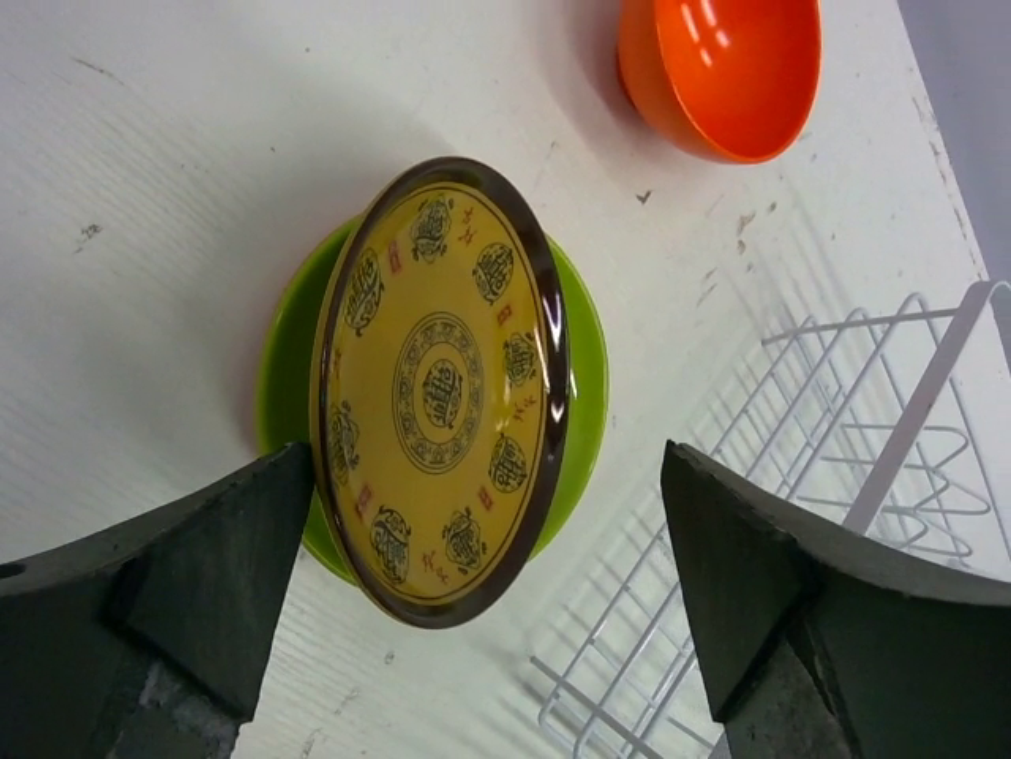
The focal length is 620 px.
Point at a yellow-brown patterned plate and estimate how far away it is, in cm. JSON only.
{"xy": [439, 394], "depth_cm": 13.9}
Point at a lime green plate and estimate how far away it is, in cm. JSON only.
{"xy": [281, 388], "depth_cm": 18.9}
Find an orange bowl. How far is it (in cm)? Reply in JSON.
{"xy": [717, 75], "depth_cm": 30.0}
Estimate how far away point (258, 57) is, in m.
0.208
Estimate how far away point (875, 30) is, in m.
0.417
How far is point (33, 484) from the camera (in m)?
0.185
